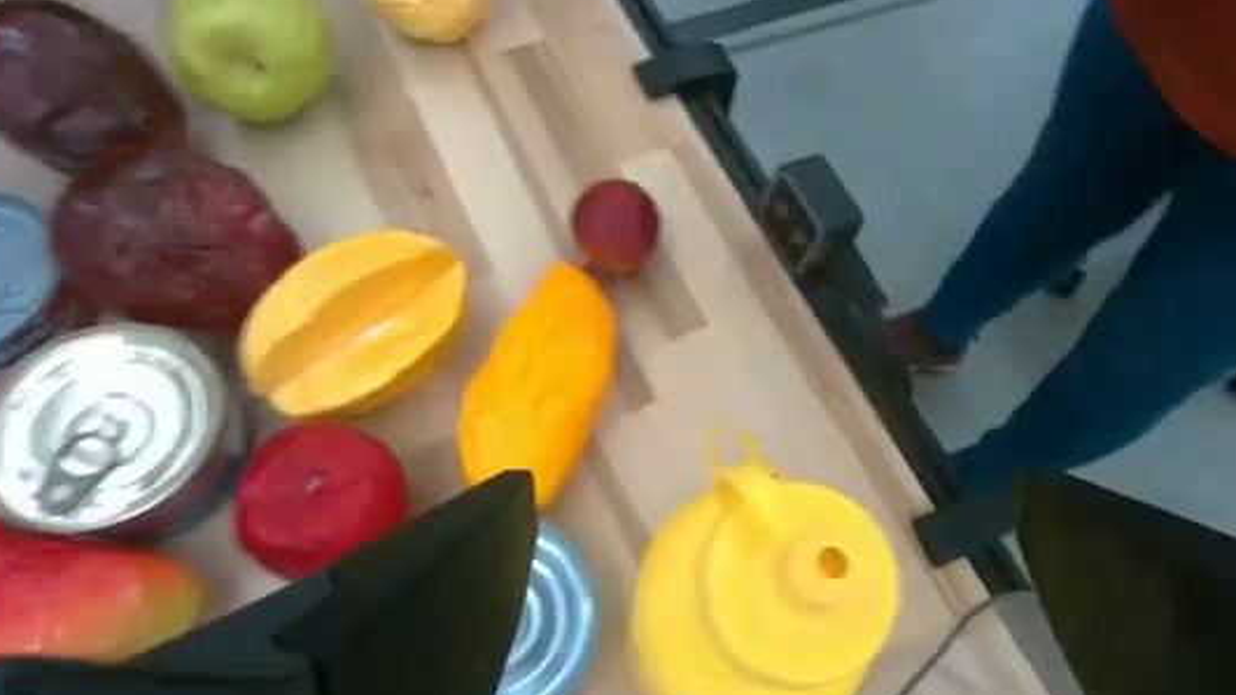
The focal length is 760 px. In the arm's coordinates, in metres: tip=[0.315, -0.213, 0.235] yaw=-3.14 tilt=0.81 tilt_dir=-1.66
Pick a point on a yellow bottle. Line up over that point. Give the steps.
Yellow bottle: pixel (768, 584)
Where the gripper would land: (733, 589)
Error right in the image ≈ 0.007 m
Error up in the image ≈ 0.001 m
Image right, in the arm's axes = (cos(yaw), sin(yaw)) = (cos(-3.14), sin(-3.14)) = (-1.000, -0.002)
Image up, in the arm's axes = (-sin(yaw), cos(yaw)) = (0.002, -1.000)
Move = error right * image right + error up * image up = 0.007 * (-1.000, -0.002) + 0.001 * (0.002, -1.000) = (-0.007, -0.001) m
New position = tip + move = (0.315, -0.213) + (-0.007, -0.001) = (0.308, -0.214) m
Length of the move = sqrt((-0.007)^2 + (-0.001)^2) = 0.007 m
Lined up before moving (within 0.02 m)? 0.007 < 0.02, so yes
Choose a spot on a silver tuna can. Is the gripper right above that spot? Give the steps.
Silver tuna can: pixel (115, 432)
Where the gripper would land: (733, 589)
Error right in the image ≈ -0.234 m
Error up in the image ≈ 0.078 m
Image right, in the arm's axes = (cos(yaw), sin(yaw)) = (cos(-3.14), sin(-3.14)) = (-1.000, -0.002)
Image up, in the arm's axes = (-sin(yaw), cos(yaw)) = (0.002, -1.000)
Move = error right * image right + error up * image up = -0.234 * (-1.000, -0.002) + 0.078 * (0.002, -1.000) = (0.234, -0.078) m
New position = tip + move = (0.315, -0.213) + (0.234, -0.078) = (0.549, -0.291) m
Length of the move = sqrt(0.234^2 + (-0.078)^2) = 0.247 m
Lined up (within 0.02 m)? 0.247 >= 0.02, so no
